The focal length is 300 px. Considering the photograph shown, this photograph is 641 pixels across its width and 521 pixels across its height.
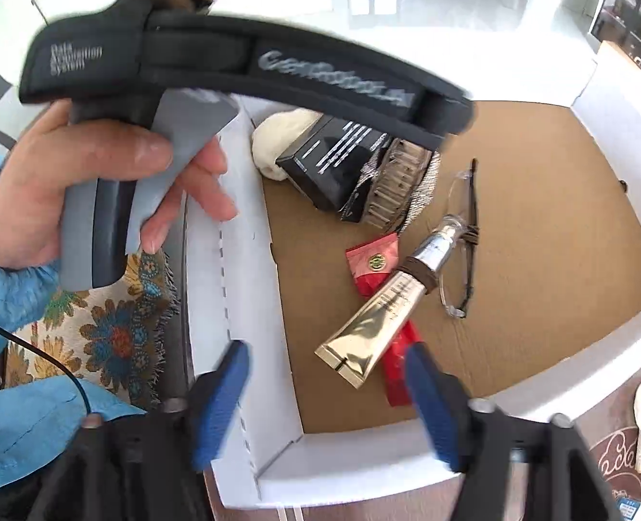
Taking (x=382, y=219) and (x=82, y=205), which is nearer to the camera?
(x=82, y=205)

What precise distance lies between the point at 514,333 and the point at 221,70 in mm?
251

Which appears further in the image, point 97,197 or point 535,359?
point 535,359

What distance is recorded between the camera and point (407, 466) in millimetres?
98

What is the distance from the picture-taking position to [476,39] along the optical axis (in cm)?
19.7

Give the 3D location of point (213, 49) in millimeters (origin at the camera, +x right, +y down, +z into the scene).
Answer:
(-23, -46, 50)

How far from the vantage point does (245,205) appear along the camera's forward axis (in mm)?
201

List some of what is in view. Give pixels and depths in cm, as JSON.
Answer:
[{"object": "white cardboard box", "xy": [272, 463], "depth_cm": 12.6}]

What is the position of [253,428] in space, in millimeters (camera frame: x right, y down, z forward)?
(-33, 80, 123)

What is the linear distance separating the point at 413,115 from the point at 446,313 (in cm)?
18.0

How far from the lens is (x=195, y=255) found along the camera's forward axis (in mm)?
143

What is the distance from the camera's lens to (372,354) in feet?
0.550

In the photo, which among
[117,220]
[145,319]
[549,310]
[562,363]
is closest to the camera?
[117,220]

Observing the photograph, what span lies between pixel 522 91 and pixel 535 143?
74 millimetres

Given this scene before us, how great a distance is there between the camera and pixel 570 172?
242 mm

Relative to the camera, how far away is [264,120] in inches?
9.67

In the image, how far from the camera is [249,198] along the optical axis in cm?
21.1
